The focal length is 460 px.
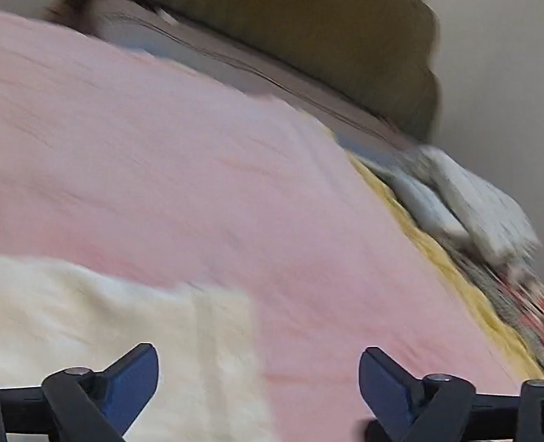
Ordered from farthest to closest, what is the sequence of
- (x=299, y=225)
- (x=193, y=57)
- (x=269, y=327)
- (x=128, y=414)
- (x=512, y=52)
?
(x=512, y=52), (x=193, y=57), (x=299, y=225), (x=269, y=327), (x=128, y=414)

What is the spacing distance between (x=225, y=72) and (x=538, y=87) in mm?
1566

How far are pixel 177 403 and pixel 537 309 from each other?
3.424ft

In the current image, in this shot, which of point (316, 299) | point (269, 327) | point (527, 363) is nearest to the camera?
point (269, 327)

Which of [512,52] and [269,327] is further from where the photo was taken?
[512,52]

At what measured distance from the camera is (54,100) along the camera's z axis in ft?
1.288

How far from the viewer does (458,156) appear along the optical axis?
2.124 m

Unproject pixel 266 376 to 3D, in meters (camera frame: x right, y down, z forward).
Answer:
(-0.003, 0.093, 0.262)

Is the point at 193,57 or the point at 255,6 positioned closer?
the point at 193,57

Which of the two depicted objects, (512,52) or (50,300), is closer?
(50,300)

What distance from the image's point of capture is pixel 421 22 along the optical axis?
169.9cm

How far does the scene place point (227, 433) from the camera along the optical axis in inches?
8.15

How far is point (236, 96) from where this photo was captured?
722mm

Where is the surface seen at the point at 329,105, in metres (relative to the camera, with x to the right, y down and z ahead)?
(0.211, -0.423, 1.623)

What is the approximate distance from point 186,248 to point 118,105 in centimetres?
21.1

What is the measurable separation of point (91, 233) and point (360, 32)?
1.579 metres

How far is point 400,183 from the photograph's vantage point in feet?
3.482

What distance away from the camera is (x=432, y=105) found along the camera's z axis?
80.13 inches

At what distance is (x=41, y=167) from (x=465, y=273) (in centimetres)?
76.8

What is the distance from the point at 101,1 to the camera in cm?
102.1

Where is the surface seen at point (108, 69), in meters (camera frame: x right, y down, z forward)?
(-0.204, -0.193, 0.526)

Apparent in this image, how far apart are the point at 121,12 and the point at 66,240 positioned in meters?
0.914

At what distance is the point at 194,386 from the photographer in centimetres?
22.2
